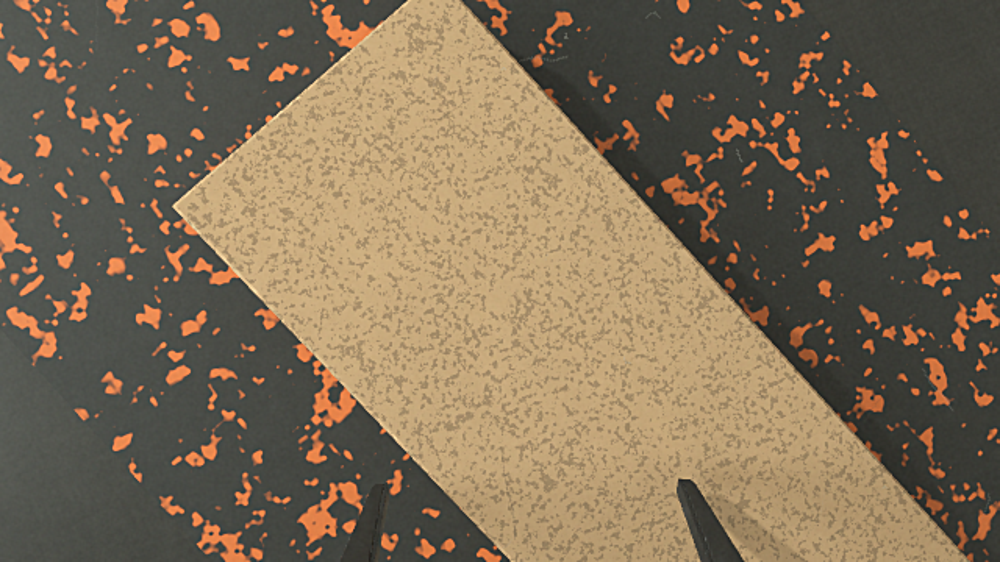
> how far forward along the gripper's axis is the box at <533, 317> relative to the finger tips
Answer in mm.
19 mm
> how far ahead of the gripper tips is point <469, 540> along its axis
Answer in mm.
12 mm
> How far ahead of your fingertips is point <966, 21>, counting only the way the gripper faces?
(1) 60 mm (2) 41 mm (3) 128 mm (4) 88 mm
(4)
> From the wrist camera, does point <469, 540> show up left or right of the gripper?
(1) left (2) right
(1)
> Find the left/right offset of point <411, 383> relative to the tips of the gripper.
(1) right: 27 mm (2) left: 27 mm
(2)
